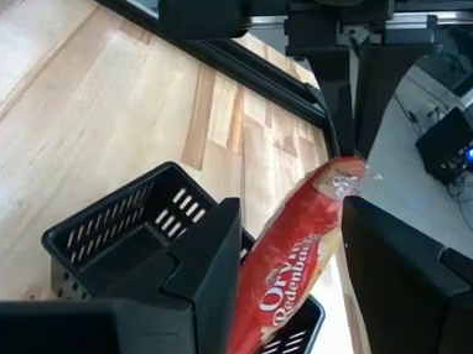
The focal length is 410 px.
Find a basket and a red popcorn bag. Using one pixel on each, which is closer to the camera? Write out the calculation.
Basket: at (129, 225), depth: about 28.9 cm
Red popcorn bag: at (299, 240), depth: about 18.9 cm
Comparison: 18.9 < 28.9
Answer: red popcorn bag
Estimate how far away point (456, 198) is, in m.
3.27
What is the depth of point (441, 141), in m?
3.33
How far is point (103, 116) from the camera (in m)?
0.36
